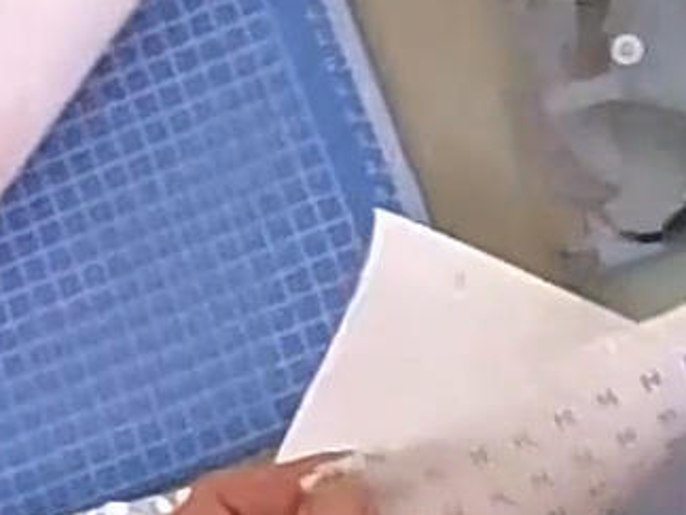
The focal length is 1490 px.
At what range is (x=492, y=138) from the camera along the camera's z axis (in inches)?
20.40

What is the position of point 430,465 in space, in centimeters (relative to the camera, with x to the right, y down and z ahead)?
(2.3, 5.3, 38.4)

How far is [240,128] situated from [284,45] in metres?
0.034

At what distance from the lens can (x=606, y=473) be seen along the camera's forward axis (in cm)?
37.9

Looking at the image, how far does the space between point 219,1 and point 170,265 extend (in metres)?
0.097

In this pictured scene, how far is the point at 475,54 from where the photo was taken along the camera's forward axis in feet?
1.704

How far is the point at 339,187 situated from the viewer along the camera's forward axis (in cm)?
52.7

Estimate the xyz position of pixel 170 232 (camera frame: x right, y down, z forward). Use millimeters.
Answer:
(-62, -9, 541)

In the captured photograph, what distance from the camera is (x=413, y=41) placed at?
0.524 m

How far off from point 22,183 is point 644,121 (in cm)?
22.4

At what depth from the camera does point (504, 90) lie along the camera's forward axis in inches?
20.33

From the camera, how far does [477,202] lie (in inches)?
20.41

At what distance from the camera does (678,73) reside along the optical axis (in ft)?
1.639

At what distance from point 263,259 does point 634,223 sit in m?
0.132

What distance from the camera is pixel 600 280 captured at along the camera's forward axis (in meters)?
0.508

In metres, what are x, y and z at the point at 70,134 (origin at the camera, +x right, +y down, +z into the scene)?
(-0.098, -0.045, 0.544)

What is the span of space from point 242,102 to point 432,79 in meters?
0.070

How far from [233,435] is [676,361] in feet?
0.692
